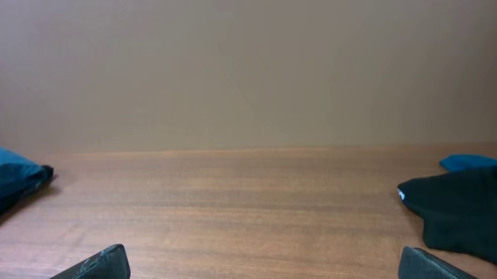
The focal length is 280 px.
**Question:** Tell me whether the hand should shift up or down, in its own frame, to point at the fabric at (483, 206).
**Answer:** down

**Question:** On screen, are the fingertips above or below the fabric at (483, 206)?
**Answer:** below

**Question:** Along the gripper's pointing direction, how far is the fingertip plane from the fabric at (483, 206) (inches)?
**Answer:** 9.0 in

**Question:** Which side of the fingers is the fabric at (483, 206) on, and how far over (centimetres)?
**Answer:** right: 27.1 cm

